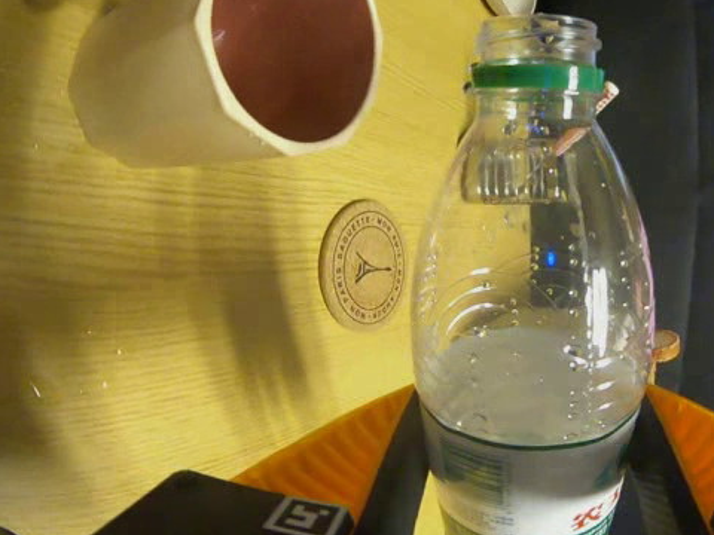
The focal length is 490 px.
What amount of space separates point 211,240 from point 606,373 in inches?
7.36

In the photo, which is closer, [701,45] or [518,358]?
[518,358]

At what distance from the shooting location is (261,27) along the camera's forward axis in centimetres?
17.0

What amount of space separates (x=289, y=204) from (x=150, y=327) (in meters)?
0.11

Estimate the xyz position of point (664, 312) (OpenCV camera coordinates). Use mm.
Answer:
(422, 89, 590)

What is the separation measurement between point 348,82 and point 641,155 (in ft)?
1.91

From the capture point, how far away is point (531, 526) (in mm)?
109

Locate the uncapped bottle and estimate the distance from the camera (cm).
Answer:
[533, 290], 9.5 cm

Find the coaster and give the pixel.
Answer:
(363,265)

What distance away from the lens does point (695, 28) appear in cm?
48.7

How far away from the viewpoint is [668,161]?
55.1 centimetres

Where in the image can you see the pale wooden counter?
[60,333]

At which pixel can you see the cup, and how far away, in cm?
[229,43], 18.0 cm

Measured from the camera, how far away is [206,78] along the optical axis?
108 millimetres

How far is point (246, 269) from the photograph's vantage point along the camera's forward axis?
0.24m

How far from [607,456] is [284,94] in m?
0.17

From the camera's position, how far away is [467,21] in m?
0.45

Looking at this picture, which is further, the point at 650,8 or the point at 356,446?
the point at 650,8

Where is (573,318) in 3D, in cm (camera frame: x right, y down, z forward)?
(4.3, 1.3, 9.3)

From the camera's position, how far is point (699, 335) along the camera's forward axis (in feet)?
1.85
